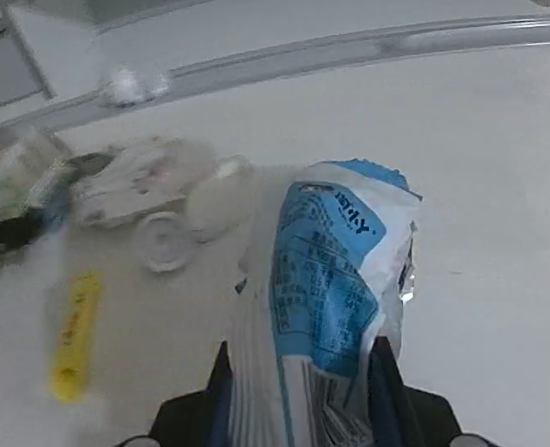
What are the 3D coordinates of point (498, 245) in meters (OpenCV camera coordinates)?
(0.104, 0.010, 0.217)

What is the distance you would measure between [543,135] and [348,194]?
189 mm

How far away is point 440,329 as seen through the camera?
0.197 metres

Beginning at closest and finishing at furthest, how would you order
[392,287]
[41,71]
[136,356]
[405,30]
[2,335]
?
[392,287] → [136,356] → [2,335] → [405,30] → [41,71]

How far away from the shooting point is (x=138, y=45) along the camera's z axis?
0.484 metres

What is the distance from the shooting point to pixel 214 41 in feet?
1.443

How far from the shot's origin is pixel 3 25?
0.401m

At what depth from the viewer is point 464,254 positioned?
21.9 cm

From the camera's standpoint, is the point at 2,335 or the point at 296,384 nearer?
the point at 296,384

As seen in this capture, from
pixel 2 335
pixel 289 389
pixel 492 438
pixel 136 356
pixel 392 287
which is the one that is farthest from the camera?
pixel 2 335

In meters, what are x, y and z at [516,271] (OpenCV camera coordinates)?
(0.108, 0.021, 0.205)

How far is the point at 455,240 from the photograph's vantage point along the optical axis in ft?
0.741

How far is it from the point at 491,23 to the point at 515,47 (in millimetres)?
44

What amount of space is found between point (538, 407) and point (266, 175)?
193mm

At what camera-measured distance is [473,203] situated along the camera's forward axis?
238 millimetres

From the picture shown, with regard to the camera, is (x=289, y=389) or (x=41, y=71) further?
(x=41, y=71)

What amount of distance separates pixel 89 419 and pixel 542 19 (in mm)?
430

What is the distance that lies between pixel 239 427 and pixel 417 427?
36 millimetres

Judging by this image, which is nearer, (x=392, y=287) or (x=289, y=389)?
(x=289, y=389)

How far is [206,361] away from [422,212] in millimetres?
127

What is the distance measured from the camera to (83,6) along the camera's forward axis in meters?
0.518

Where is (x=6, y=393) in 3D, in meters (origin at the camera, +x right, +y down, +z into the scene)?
(-0.144, 0.089, 0.228)

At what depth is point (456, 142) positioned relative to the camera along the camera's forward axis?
272 mm
